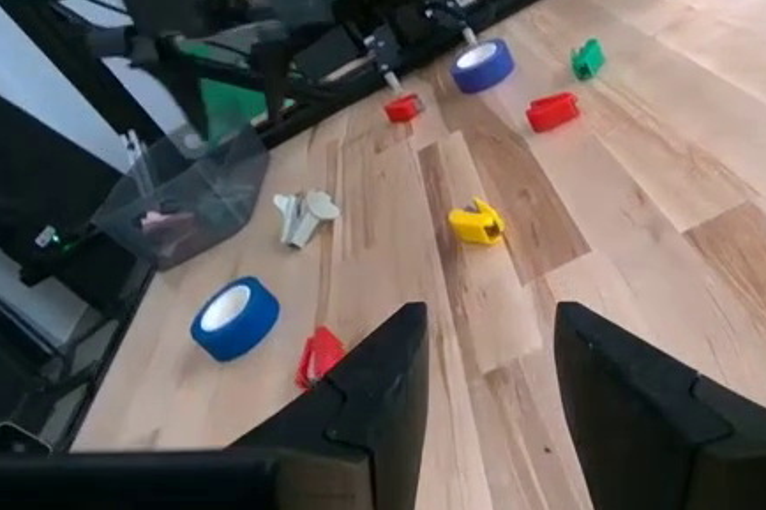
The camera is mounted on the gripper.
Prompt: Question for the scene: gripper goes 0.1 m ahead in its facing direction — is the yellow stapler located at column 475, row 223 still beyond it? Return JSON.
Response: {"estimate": true}

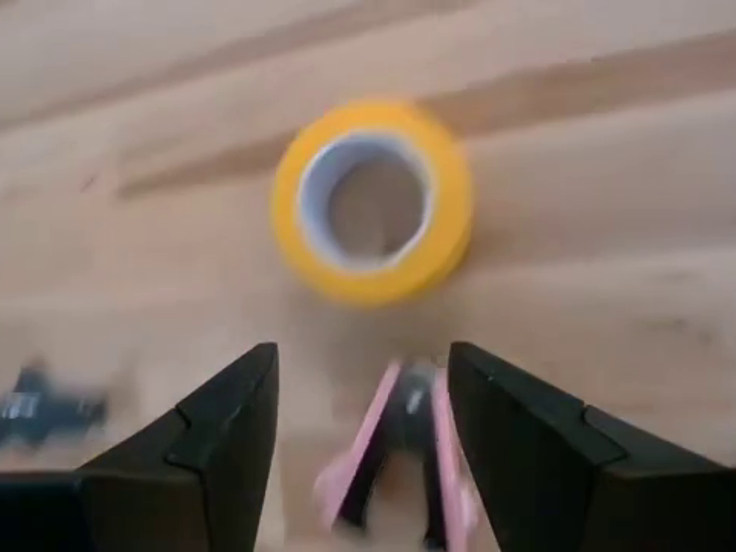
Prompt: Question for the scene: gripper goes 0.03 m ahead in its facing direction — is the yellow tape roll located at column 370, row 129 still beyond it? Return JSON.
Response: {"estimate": true}

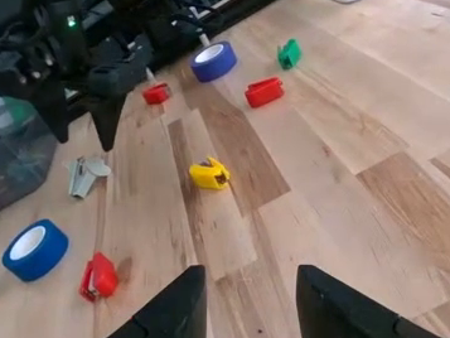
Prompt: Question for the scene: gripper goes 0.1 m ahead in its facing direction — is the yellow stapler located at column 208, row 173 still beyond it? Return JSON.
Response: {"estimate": true}

